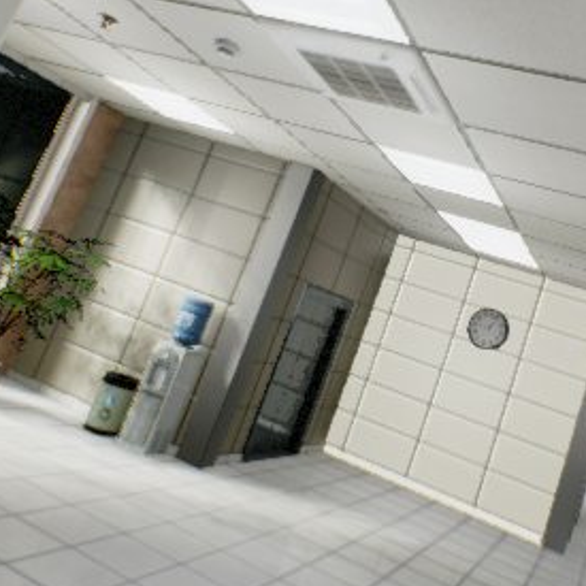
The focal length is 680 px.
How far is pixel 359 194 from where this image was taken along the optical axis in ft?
26.7

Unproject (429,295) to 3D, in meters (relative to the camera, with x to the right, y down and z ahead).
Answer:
(2.03, 0.00, 9.85)

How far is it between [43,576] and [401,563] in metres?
3.19

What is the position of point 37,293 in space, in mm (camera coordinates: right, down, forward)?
(-2806, -85, 8664)

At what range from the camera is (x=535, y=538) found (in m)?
8.72

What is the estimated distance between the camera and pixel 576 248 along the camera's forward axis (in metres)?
6.48

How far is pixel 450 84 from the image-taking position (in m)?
3.59

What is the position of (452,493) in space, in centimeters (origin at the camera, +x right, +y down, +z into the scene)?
(220, 263, 929)

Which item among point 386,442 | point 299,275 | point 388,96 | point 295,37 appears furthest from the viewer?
point 386,442

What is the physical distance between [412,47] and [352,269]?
5935 millimetres

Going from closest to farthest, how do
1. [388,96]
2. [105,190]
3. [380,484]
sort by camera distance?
[388,96] → [105,190] → [380,484]

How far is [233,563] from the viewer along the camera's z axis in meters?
5.36

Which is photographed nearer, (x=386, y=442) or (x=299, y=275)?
(x=299, y=275)

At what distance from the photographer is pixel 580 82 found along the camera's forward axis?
2921mm

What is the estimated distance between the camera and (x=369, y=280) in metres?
9.78

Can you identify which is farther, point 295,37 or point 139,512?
point 139,512

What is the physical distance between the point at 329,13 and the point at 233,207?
460cm

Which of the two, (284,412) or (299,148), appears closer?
(299,148)

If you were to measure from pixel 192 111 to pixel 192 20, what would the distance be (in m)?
2.78

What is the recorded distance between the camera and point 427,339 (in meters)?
9.77

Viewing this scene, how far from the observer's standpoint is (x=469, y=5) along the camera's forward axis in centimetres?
265

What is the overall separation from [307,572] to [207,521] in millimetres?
957

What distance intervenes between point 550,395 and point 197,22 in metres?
6.86
